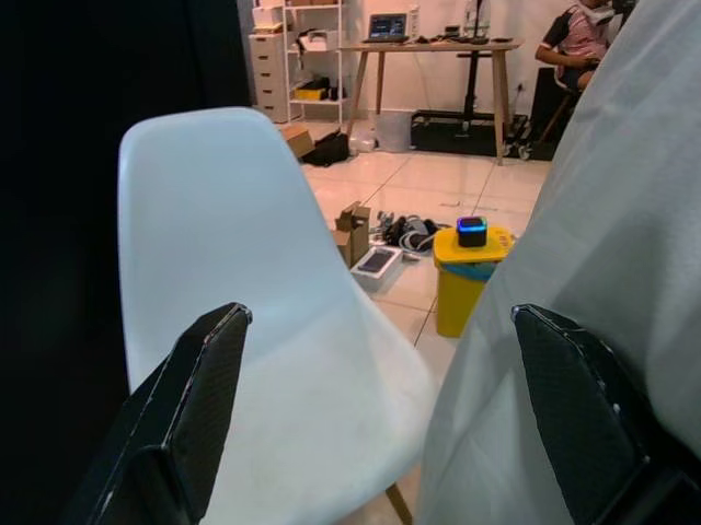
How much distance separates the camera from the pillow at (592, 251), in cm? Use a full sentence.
The distance between the lens and the pillow at (592, 251) is 9.7 cm.
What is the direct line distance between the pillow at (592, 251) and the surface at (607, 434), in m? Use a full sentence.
The segment joining the pillow at (592, 251) and the surface at (607, 434) has a length of 0.041 m.
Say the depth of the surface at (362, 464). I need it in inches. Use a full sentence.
The distance from the camera to the surface at (362, 464) is 22.3 in.
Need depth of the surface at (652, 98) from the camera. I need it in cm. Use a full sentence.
The camera is separated from the surface at (652, 98) by 9.5 cm.
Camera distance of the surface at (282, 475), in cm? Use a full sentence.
The estimated depth of the surface at (282, 475) from the camera is 54.9 cm.
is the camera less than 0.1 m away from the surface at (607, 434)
yes
